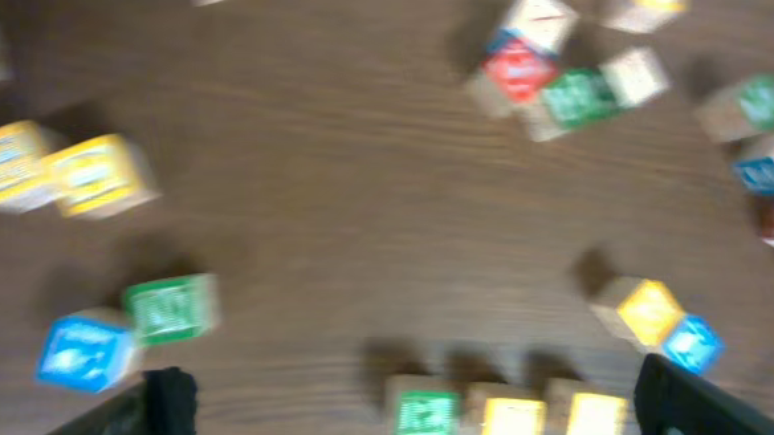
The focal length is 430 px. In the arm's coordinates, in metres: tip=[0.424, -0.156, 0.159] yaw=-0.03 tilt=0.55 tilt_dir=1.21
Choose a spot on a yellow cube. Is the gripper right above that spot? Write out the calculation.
Yellow cube: pixel (100, 171)
Where the gripper would land: (345, 308)
Offset right in the picture ≈ -0.121 m
Offset up in the picture ≈ 0.069 m
Picture right, in the arm's axes = (cos(yaw), sin(yaw)) = (cos(-0.03), sin(-0.03)) = (1.000, -0.030)
Picture up, in the arm's axes = (-sin(yaw), cos(yaw)) = (0.030, 1.000)
Move = offset right · picture right + offset up · picture up = -0.121 · (1.000, -0.030) + 0.069 · (0.030, 1.000) = (-0.119, 0.073) m
New position = tip + move = (0.424, -0.156) + (-0.119, 0.073) = (0.305, -0.083) m
Length of the move = √((-0.119)² + 0.073²) = 0.140 m
Lined up (within 0.02 m)? 0.140 ≥ 0.02, so no
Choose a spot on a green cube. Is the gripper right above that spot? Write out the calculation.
Green cube: pixel (172, 304)
Where the gripper would land: (345, 308)
Offset right in the picture ≈ -0.086 m
Offset up in the picture ≈ 0.006 m
Picture right, in the arm's axes = (cos(yaw), sin(yaw)) = (cos(-0.03), sin(-0.03)) = (1.000, -0.030)
Picture up, in the arm's axes = (-sin(yaw), cos(yaw)) = (0.030, 1.000)
Move = offset right · picture right + offset up · picture up = -0.086 · (1.000, -0.030) + 0.006 · (0.030, 1.000) = (-0.086, 0.009) m
New position = tip + move = (0.424, -0.156) + (-0.086, 0.009) = (0.338, -0.147) m
Length of the move = √((-0.086)² + 0.009²) = 0.086 m
Lined up (within 0.02 m)? 0.086 ≥ 0.02, so no
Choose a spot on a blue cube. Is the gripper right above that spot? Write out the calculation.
Blue cube: pixel (691, 346)
Where the gripper would land: (345, 308)
Offset right in the picture ≈ 0.216 m
Offset up in the picture ≈ -0.023 m
Picture right, in the arm's axes = (cos(yaw), sin(yaw)) = (cos(-0.03), sin(-0.03)) = (1.000, -0.030)
Picture up, in the arm's axes = (-sin(yaw), cos(yaw)) = (0.030, 1.000)
Move = offset right · picture right + offset up · picture up = 0.216 · (1.000, -0.030) + (-0.023) · (0.030, 1.000) = (0.215, -0.029) m
New position = tip + move = (0.424, -0.156) + (0.215, -0.029) = (0.639, -0.185) m
Length of the move = √(0.215² + (-0.029)²) = 0.217 m
Lined up (within 0.02 m)? 0.217 ≥ 0.02, so no
